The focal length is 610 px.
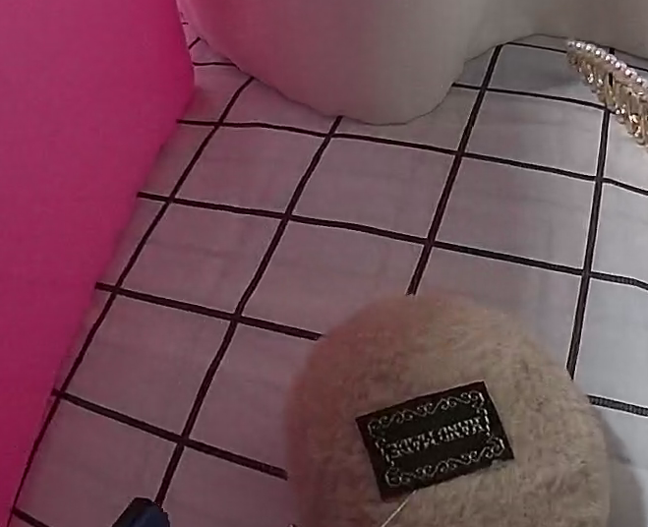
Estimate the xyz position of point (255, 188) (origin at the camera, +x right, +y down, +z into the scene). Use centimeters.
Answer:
(-2.4, -2.6, 20.7)

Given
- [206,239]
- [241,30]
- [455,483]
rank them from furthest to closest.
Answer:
[241,30]
[206,239]
[455,483]

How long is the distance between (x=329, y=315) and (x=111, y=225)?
8.2 centimetres

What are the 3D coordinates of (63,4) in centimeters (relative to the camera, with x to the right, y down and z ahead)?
(-7.3, -7.2, 14.6)

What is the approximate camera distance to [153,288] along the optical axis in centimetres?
19.0

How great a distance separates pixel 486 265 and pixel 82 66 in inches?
5.24

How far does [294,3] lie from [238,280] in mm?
95

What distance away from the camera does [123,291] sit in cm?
19.2

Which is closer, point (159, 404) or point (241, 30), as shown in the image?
point (159, 404)

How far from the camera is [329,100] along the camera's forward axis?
217 mm

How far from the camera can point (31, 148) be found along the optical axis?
147 mm

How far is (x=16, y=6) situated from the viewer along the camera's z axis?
0.417 feet

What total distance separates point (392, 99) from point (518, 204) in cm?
6.0

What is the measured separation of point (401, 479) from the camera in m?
0.10

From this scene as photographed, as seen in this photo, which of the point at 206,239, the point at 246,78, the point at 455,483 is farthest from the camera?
the point at 246,78

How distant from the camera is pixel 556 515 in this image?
9.5 centimetres

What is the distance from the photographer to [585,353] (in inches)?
5.83

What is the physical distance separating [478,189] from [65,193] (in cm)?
12.7

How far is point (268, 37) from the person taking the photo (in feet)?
0.70

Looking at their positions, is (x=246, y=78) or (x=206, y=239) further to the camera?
(x=246, y=78)

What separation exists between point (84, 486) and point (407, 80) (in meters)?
0.17

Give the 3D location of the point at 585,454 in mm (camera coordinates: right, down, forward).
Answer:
(49, 36, 102)

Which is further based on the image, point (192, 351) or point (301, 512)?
point (192, 351)
